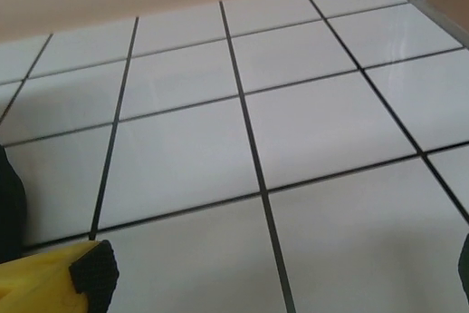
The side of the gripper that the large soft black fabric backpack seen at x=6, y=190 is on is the left.
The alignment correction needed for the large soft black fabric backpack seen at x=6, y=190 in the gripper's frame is 16.7 cm to the left and 5.7 cm down.
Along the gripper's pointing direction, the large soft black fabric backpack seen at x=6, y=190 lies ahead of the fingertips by 10.5 cm.
